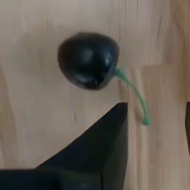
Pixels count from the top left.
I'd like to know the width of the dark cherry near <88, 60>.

2.5 cm

